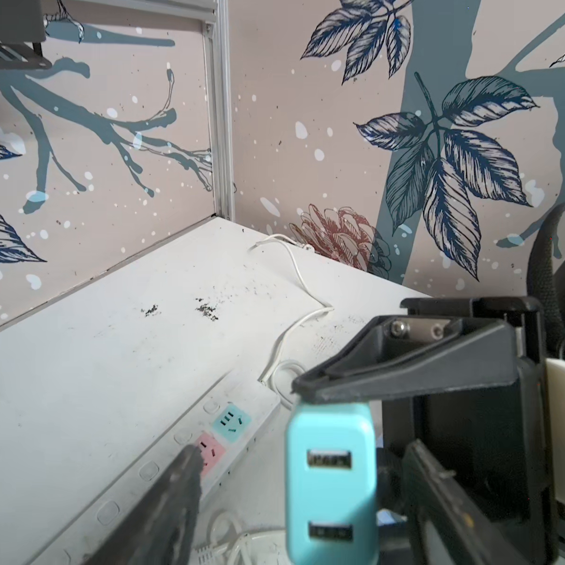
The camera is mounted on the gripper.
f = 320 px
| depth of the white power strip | 36 cm. |
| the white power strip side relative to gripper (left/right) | Left. |
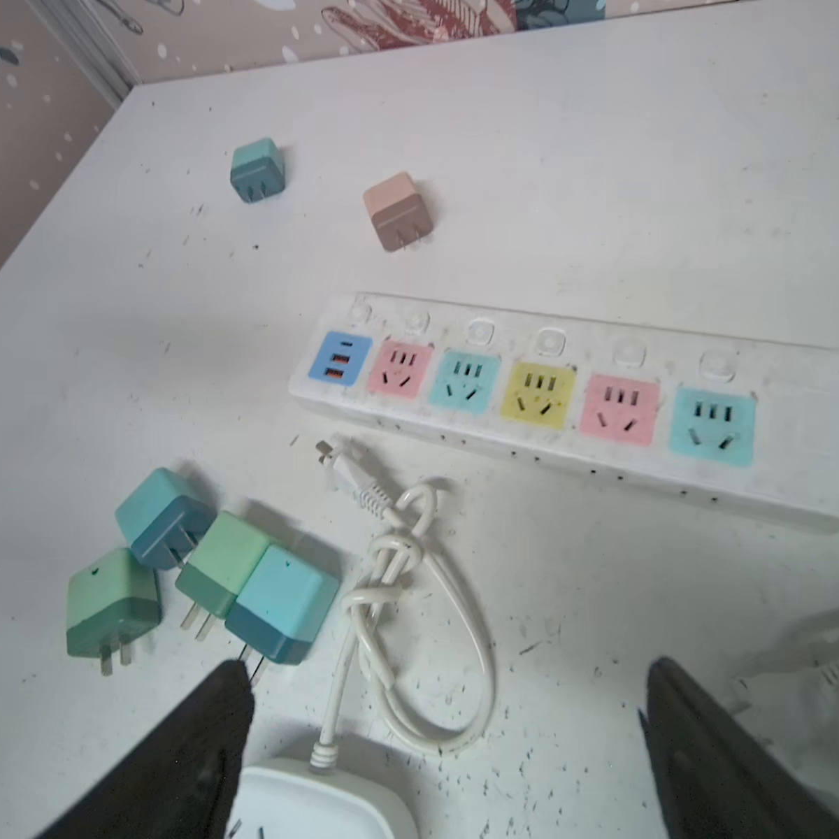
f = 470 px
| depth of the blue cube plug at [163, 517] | 28 cm. |
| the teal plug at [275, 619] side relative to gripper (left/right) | Left. |
